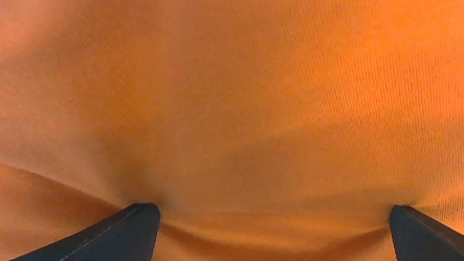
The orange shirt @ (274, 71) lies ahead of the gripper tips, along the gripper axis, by 0.8 centimetres.
